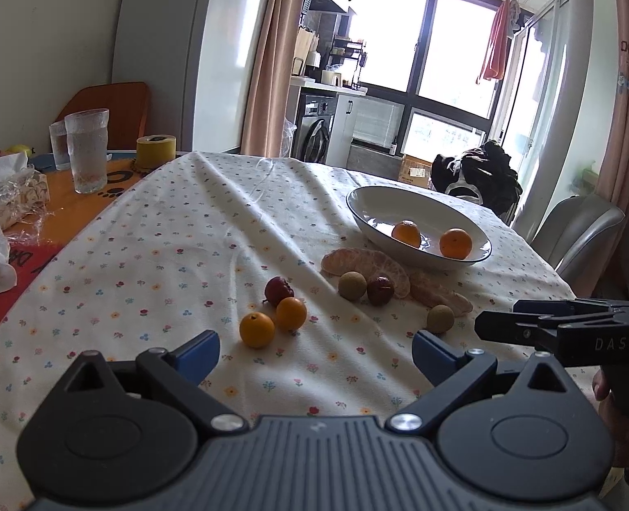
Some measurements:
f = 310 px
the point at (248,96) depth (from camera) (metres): 1.171
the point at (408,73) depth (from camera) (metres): 2.446
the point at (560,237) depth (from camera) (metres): 1.003
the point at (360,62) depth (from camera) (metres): 2.448
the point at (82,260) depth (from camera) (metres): 0.244
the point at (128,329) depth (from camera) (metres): 0.199
